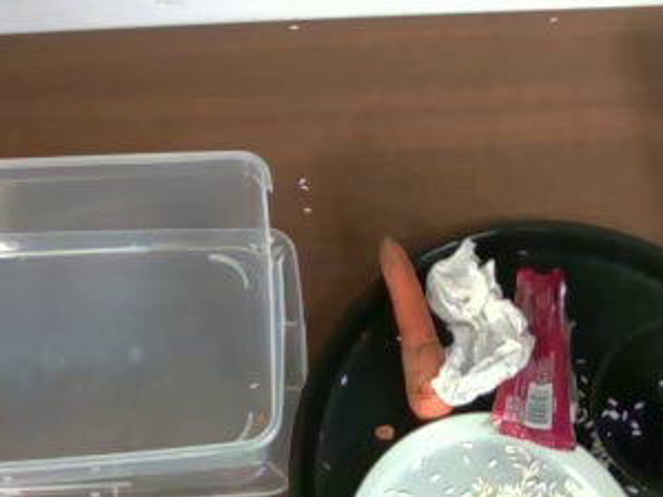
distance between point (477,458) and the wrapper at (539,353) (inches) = 3.2
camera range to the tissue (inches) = 19.1
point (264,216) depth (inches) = 17.9
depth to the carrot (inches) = 18.7
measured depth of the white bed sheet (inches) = Not visible.
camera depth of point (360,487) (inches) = 17.1
